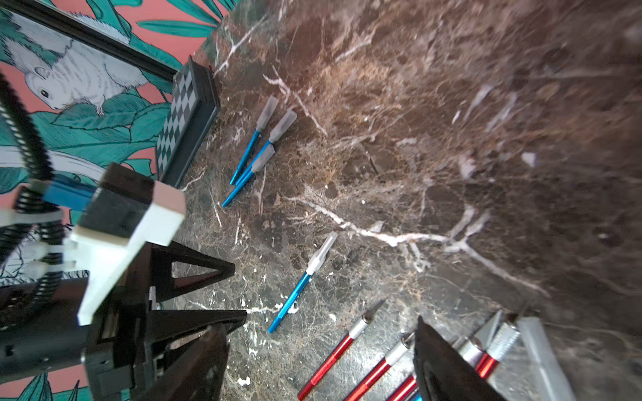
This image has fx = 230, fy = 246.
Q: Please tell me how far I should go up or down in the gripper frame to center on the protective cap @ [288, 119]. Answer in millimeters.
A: up: 54 millimeters
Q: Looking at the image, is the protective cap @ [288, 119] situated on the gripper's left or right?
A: left
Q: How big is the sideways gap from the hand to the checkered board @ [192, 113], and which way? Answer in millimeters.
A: left: 234 millimeters
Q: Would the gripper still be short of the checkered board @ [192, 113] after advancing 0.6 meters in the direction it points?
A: no
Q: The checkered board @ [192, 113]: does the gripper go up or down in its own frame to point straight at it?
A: up
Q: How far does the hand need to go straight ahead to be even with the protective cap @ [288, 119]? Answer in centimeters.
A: 22.3 centimeters
